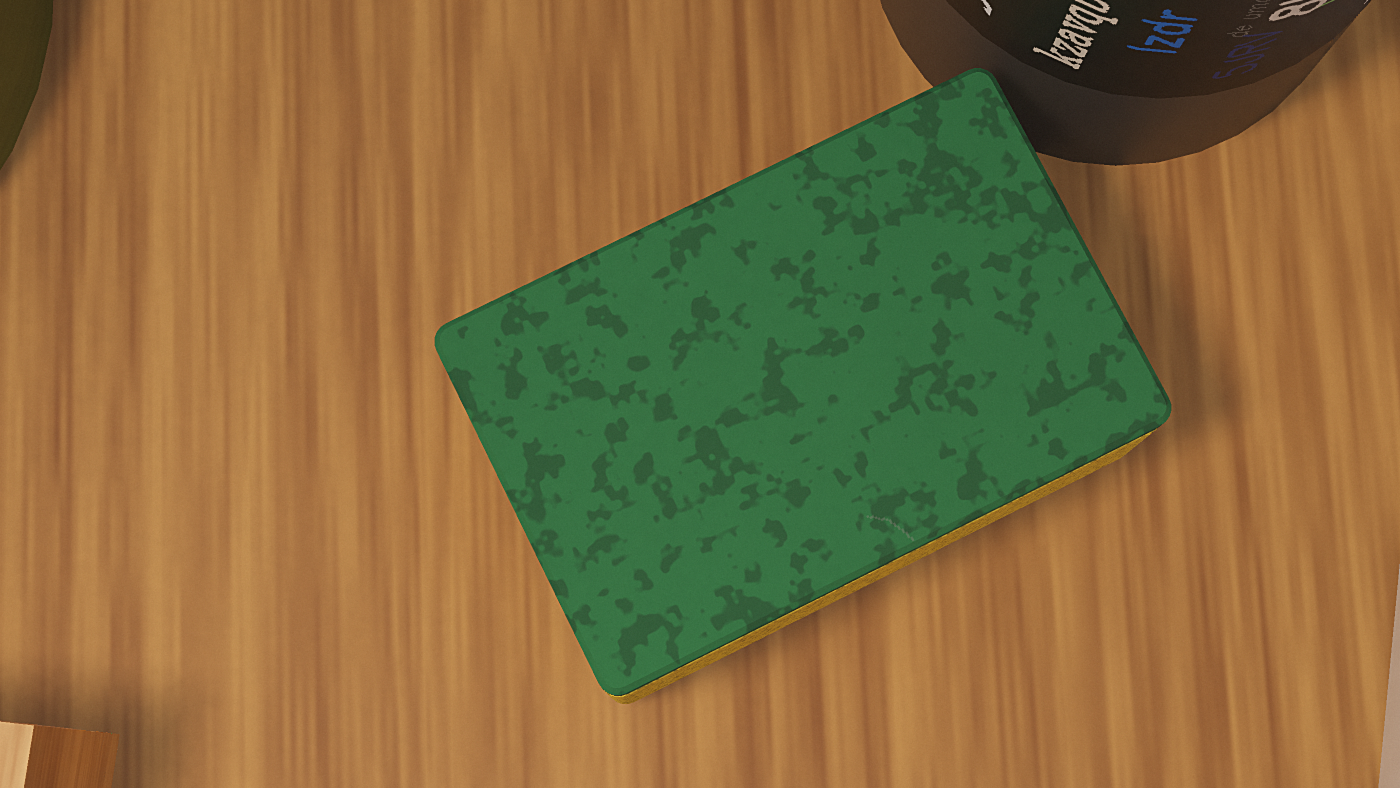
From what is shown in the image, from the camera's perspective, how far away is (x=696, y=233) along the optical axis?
1.189 feet

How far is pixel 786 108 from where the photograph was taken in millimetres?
407

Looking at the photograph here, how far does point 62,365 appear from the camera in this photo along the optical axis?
1.309 feet

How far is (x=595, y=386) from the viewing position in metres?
0.36

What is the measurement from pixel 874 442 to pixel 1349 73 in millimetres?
121

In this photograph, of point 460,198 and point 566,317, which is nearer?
point 566,317

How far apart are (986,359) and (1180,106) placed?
54 mm

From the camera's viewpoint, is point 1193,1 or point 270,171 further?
point 270,171

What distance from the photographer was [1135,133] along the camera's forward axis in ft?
1.26

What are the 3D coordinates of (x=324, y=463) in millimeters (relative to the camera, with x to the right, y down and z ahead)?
(-65, 12, 396)

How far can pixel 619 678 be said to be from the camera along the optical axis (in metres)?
0.35

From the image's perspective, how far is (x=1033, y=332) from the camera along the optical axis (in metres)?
0.36

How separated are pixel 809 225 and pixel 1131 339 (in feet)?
0.18

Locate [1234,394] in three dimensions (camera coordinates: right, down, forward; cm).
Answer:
(9.3, 0.0, 39.7)

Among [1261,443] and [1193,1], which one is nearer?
[1193,1]

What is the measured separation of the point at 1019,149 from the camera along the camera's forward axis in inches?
14.35

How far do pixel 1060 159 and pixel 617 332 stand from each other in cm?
9.5
